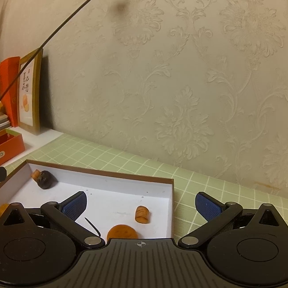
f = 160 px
Query: which one closer to camera, the round orange fruit located at (x=121, y=231) or the point at (x=276, y=116)?
Result: The round orange fruit located at (x=121, y=231)
Query: Which is nearer to us in this shot, the point at (x=112, y=177) or the point at (x=158, y=92)?
Result: The point at (x=112, y=177)
Query: The point at (x=73, y=141) is how far from the camera? Round it.
Result: About 49 cm
Query: am i right that the point at (x=239, y=200) is further from camera than the point at (x=187, y=145)
Reply YES or NO.
Result: NO
Query: depth from camera for the point at (x=110, y=220)
Round it.
Result: About 24 cm
